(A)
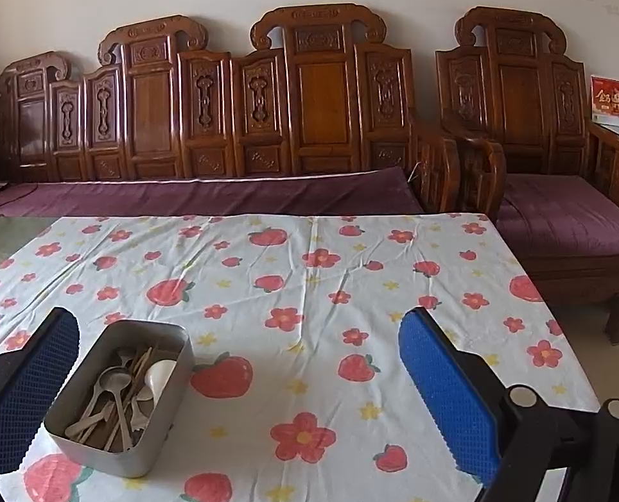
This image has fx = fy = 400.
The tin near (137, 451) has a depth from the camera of 326 millimetres.
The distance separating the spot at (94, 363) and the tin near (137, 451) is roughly 166 millimetres.
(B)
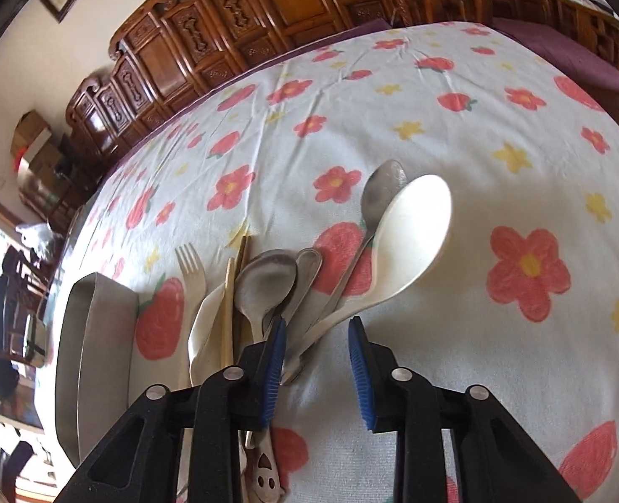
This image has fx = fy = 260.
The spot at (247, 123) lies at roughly 300 millimetres from the camera.
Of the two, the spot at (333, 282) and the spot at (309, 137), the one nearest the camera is the spot at (333, 282).
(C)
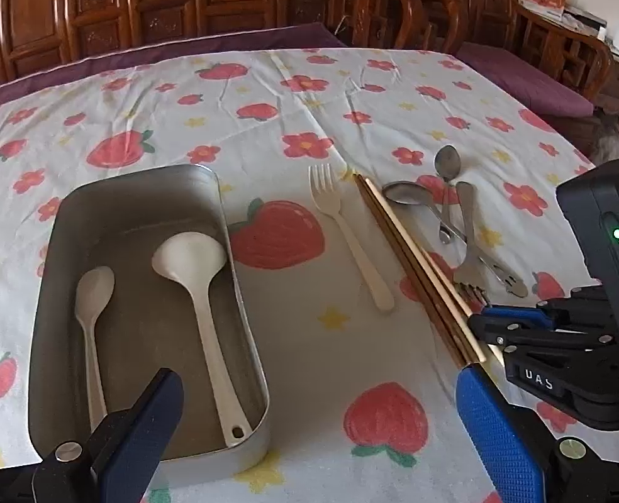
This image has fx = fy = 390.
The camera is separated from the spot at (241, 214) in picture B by 208 millimetres.
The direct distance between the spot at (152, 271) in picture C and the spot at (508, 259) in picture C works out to 288 millimetres.
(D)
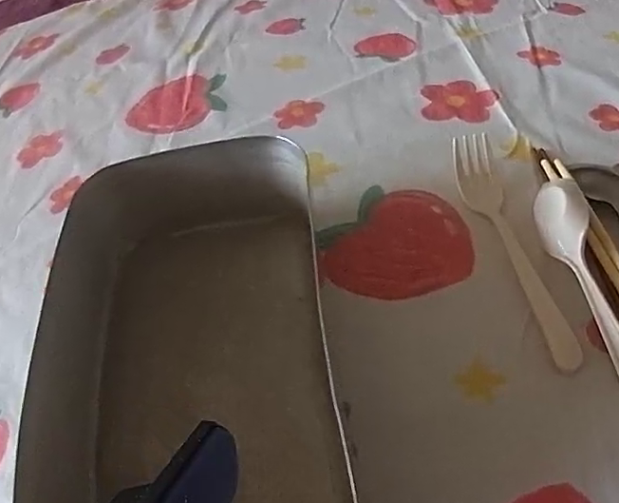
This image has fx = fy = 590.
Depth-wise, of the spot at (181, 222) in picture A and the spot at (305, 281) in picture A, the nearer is the spot at (305, 281) in picture A.
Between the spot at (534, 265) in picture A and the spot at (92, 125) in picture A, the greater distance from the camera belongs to the spot at (92, 125) in picture A.
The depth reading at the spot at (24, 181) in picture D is 397 millimetres.
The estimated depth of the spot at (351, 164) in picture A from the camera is 1460 millimetres.
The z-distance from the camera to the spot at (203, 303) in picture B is 155 millimetres.
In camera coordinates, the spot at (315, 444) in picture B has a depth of 104 millimetres.
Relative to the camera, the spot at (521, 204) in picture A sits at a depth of 1090 millimetres.
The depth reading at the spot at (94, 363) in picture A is 440 millimetres.
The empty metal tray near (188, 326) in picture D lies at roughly 279 millimetres from the camera.
